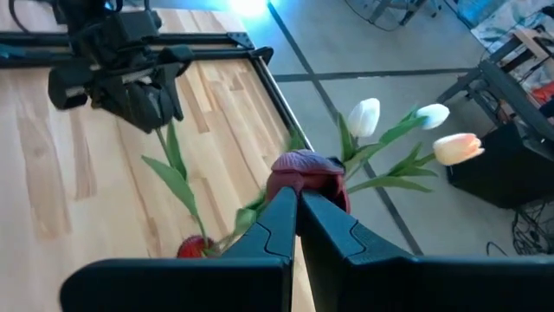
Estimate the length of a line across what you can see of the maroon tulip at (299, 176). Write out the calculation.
True size ≈ 2.9 cm
Opposite edges: (272, 173), (343, 183)
Apparent size = √((343 − 272)² + (183 − 173)²) = 72 px
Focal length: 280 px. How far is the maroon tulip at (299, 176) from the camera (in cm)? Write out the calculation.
Distance from the camera = focal length × true size ÷ apparent size = 280 × 2.9 ÷ 72 = 11.3 cm
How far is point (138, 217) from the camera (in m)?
0.46
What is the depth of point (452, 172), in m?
2.26
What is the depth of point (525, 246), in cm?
220.5
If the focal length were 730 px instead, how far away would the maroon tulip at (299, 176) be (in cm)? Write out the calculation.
Distance from the camera = focal length × true size ÷ apparent size = 730 × 2.9 ÷ 72 = 29.4 cm
